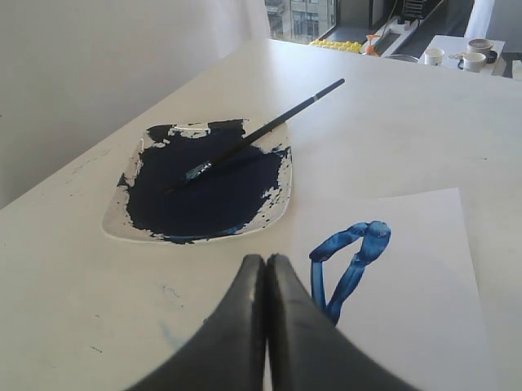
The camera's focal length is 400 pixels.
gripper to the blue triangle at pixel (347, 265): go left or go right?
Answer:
Right, as far as I can tell.
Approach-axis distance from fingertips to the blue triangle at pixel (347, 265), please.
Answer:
260 millimeters more.
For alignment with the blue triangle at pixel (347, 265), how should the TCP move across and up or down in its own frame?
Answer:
Move 89 millimeters right and 162 millimeters down.
